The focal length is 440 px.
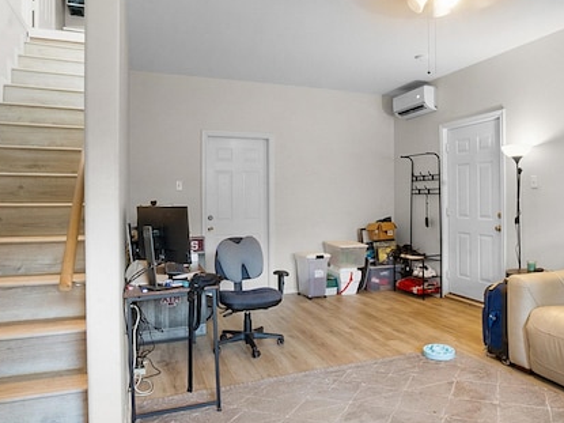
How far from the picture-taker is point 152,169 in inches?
206

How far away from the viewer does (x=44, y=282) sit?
2.38 metres

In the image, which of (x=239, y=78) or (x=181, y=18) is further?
(x=239, y=78)

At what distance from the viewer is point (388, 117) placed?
20.1 ft

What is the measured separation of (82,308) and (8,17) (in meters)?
2.81

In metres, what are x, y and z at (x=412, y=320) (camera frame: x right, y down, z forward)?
(1.28, 1.06, 4.22)

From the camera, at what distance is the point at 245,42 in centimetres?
420

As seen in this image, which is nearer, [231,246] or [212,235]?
[231,246]

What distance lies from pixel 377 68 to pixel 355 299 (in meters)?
2.67

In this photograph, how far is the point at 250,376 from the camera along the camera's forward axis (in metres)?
3.03

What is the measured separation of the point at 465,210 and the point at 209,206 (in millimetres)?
3020

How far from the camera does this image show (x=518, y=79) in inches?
161

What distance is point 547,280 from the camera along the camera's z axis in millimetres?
2903

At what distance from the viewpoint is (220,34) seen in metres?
4.02

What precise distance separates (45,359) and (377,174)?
4.76 meters

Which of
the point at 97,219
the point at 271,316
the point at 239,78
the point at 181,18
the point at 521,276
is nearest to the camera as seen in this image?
the point at 97,219

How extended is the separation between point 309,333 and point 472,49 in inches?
124

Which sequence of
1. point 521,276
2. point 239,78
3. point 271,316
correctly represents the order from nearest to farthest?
point 521,276 → point 271,316 → point 239,78

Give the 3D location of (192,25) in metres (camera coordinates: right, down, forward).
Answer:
(-0.75, -1.58, 3.83)

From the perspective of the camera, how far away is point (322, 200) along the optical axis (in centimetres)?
586

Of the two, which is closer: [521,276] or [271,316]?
[521,276]

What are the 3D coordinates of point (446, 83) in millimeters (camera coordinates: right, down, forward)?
(1969, -1527, 5073)

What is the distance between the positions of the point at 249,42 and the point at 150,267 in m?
2.46
